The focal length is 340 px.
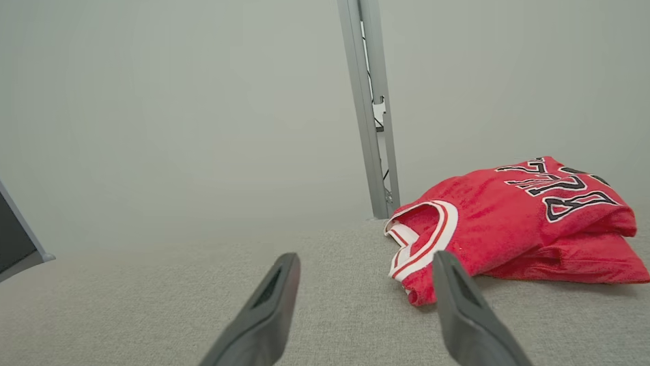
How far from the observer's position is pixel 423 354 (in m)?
0.221

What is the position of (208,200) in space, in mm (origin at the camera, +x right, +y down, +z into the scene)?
(-278, 45, 843)

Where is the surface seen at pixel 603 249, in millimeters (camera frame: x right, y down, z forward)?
(224, 52, 243)

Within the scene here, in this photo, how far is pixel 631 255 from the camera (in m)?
0.233

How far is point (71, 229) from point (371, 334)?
39.79 inches

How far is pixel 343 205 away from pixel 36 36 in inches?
29.35

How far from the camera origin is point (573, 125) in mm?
624

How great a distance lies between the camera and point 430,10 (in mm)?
635

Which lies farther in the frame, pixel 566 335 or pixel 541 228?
pixel 541 228

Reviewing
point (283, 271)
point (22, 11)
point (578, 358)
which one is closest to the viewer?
point (283, 271)

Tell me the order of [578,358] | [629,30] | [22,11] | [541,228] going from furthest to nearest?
[22,11]
[629,30]
[541,228]
[578,358]

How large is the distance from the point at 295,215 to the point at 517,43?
56.7 cm

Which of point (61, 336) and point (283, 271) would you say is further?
point (61, 336)

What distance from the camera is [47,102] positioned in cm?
84.7

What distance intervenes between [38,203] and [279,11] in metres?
0.815

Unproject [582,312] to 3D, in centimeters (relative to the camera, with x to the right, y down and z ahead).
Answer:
(19.4, 9.6, 22.3)

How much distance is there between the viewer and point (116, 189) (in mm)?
887

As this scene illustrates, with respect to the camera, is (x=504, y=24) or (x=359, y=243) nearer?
(x=359, y=243)

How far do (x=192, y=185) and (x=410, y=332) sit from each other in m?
0.713

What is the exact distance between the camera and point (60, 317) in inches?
15.50

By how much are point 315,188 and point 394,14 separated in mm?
376

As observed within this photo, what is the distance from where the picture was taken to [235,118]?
2.523 ft

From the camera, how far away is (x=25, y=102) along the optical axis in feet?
2.816
